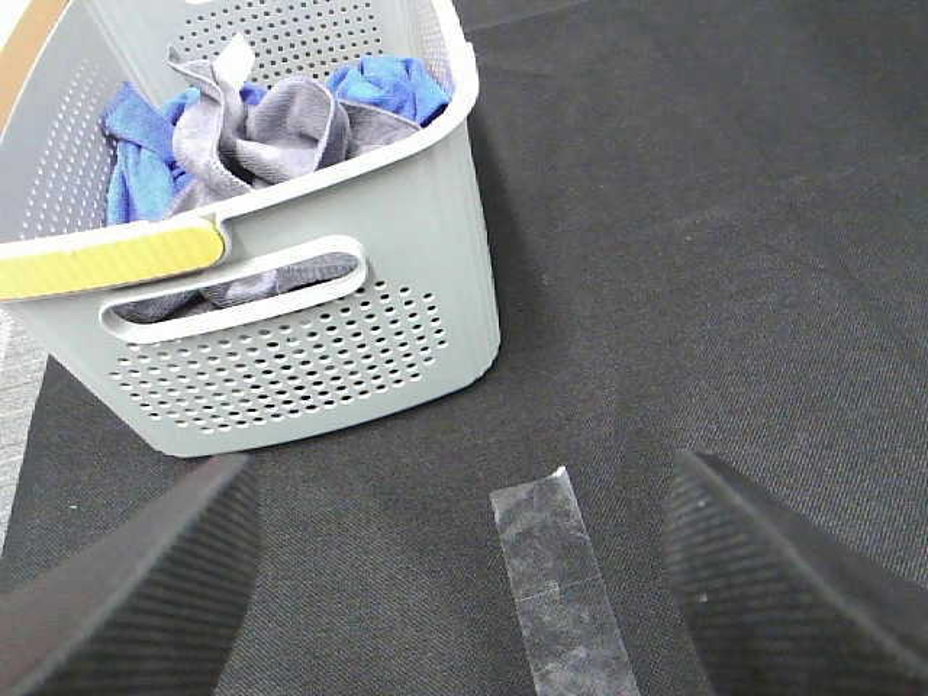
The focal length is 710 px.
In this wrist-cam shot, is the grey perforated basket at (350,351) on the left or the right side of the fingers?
left
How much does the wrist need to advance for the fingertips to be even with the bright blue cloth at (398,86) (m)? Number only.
0.439
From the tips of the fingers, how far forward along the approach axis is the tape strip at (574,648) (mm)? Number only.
157
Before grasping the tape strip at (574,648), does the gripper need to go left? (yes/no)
no
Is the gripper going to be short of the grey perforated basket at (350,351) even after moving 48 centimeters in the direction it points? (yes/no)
no
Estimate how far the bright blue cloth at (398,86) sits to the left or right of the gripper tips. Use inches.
1.5 to the left
